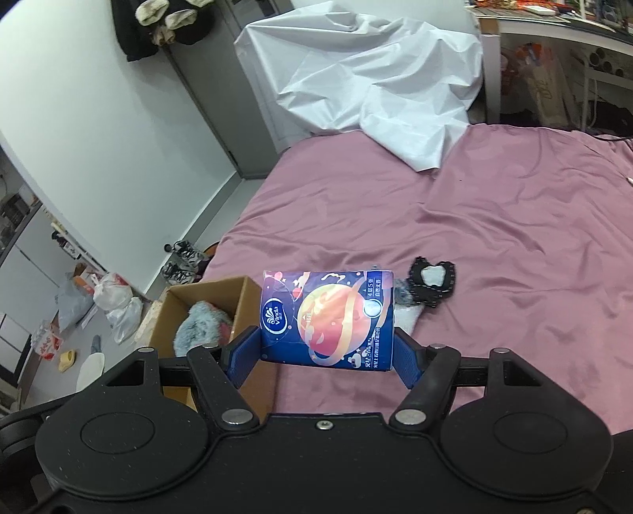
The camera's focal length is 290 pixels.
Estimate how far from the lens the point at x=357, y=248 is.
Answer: 0.40 meters.
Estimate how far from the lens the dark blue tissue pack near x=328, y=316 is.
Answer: 0.13 meters.
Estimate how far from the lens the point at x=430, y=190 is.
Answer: 0.42 meters.
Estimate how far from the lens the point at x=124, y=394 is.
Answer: 0.06 meters.
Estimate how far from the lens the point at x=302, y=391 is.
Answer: 0.31 meters.
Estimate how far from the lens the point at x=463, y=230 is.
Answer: 0.35 meters.
